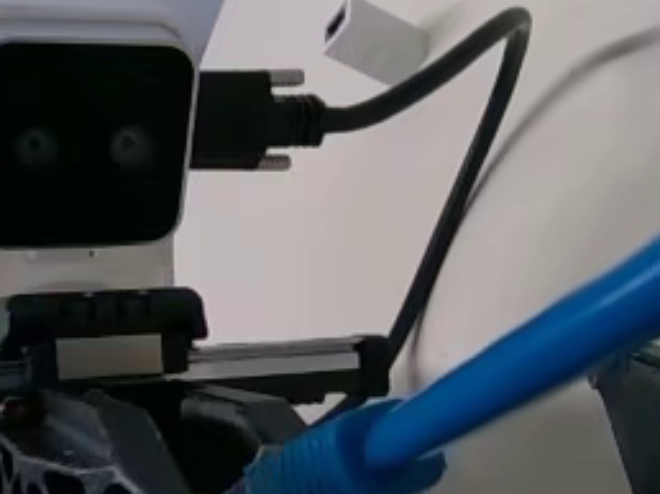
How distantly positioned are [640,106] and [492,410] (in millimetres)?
204

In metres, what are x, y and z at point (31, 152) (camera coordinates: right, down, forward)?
(-0.052, -0.017, 0.173)

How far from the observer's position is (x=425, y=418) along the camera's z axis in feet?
0.28

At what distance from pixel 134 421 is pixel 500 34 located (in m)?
0.22

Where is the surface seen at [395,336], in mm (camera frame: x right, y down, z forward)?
(19, 28, 317)

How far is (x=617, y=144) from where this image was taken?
0.27 m

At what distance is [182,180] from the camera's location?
0.19m

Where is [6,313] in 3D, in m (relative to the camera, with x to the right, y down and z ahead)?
(-0.056, 0.012, 0.170)

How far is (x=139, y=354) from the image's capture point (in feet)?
0.57

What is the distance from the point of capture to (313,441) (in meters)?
0.09

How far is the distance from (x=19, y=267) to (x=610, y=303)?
13.9cm

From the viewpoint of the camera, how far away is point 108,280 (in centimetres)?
19.1

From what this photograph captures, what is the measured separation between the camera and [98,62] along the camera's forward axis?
0.565 ft

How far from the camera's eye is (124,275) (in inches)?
7.57

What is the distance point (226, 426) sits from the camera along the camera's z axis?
15.5cm
